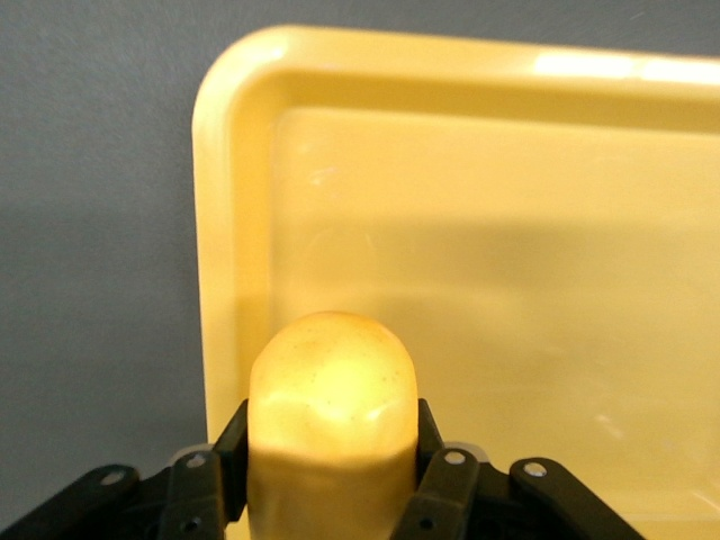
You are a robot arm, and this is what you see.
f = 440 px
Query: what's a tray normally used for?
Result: holding or carrying items
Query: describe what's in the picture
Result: A black gripper holds a smooth, rounded yellow object over a yellow tray on a dark grey surface.
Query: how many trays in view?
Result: one
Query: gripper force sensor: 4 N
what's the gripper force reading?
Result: The gripper force reads 4 N.
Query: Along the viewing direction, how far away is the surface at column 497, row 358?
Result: 223 millimeters
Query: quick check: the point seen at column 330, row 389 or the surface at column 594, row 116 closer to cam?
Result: the point seen at column 330, row 389
